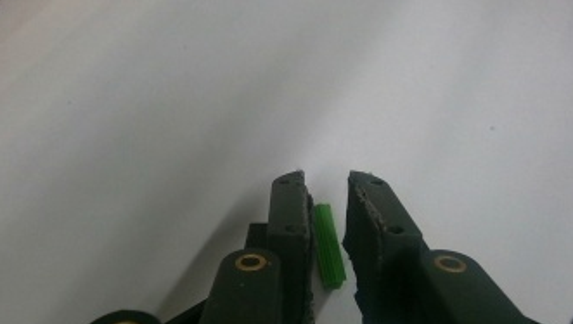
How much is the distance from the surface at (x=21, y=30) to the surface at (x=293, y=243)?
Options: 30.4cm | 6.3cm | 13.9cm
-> 13.9cm
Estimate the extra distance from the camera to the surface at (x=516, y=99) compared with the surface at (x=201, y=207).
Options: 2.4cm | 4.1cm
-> 2.4cm
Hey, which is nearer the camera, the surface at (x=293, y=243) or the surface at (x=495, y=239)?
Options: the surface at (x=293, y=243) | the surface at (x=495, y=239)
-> the surface at (x=293, y=243)
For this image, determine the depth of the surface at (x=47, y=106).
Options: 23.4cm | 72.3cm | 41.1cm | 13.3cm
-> 13.3cm
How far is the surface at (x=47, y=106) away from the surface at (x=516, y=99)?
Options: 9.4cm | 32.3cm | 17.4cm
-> 17.4cm
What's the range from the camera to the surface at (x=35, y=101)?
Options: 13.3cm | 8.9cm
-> 13.3cm
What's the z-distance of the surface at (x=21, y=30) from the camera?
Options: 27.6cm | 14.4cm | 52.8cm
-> 14.4cm
